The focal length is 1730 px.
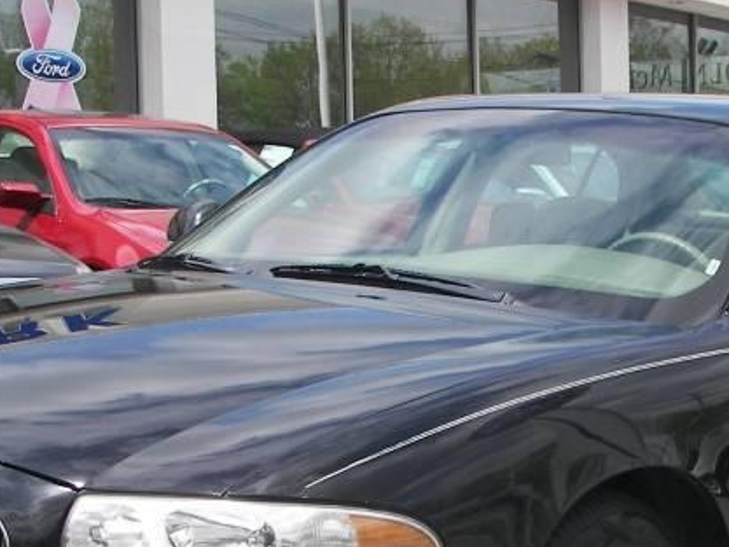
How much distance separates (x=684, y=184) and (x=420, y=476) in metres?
1.50

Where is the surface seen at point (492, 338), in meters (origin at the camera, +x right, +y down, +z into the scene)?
(0.26, 0.13, 3.53)

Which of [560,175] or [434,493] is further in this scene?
[560,175]

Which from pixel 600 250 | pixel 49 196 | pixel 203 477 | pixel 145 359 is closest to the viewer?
pixel 203 477

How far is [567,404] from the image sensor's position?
3.25m

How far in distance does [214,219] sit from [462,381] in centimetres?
186

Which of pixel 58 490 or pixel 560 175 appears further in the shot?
pixel 560 175

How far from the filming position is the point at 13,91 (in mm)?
16886

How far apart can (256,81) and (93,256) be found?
9.80 metres

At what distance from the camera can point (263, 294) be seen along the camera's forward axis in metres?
4.00

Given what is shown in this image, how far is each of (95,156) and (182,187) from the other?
0.53 m

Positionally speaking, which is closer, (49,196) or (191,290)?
(191,290)

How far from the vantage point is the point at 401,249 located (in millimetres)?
4294

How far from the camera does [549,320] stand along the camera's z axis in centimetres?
374

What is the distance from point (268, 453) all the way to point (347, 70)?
17.7 meters

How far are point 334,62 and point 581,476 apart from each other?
17364 millimetres

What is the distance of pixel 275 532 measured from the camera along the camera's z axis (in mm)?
2792

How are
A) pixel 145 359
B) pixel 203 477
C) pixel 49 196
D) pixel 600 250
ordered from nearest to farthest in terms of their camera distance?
pixel 203 477, pixel 145 359, pixel 600 250, pixel 49 196

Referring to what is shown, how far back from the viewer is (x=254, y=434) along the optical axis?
2948mm

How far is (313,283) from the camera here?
4.14 metres

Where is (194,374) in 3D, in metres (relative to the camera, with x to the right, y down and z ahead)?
(-0.32, 0.19, 3.28)

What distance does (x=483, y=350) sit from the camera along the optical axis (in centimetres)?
342

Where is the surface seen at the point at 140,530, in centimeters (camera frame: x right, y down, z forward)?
(-36, 42, 282)
